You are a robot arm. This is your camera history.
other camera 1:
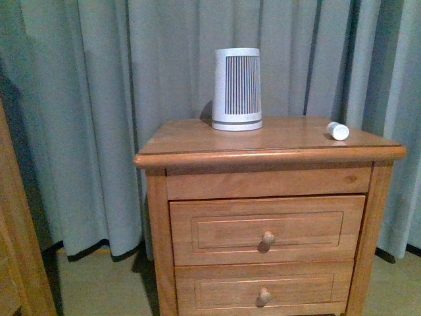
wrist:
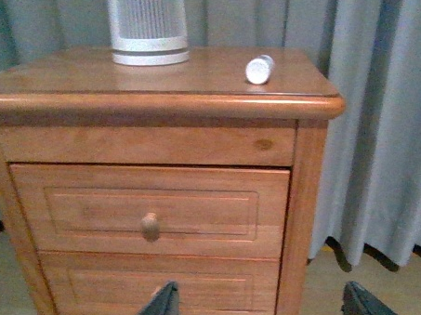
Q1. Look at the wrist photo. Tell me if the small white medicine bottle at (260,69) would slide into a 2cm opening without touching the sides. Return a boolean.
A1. false

